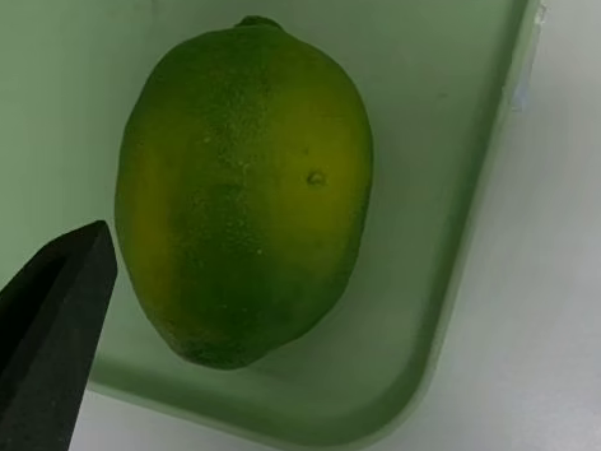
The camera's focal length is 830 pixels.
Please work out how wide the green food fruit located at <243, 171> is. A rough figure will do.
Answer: roughly 6 cm
